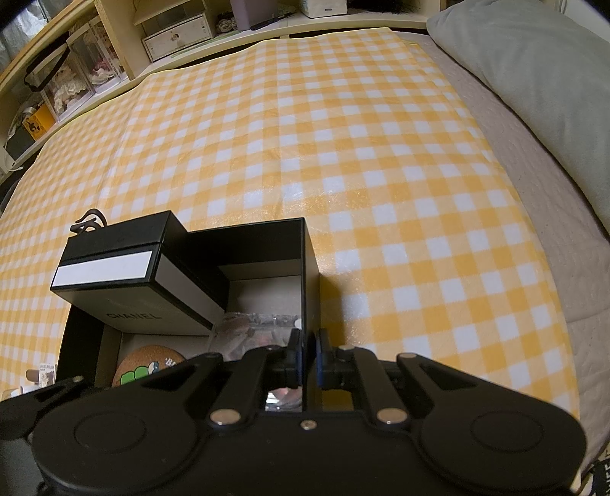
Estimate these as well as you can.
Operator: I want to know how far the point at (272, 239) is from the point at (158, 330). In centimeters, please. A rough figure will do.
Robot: Roughly 12 centimeters in a straight line.
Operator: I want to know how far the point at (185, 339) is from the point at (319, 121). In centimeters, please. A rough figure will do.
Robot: Roughly 26 centimeters in a straight line.
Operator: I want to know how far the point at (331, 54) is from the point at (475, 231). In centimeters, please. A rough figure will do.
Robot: Roughly 36 centimeters in a straight line.
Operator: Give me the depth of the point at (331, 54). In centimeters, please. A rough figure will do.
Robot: Somewhere near 37 centimeters.
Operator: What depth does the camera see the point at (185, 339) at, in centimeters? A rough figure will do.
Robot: Estimated at 20 centimeters.
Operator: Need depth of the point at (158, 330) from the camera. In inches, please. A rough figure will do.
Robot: It's 8 inches away.
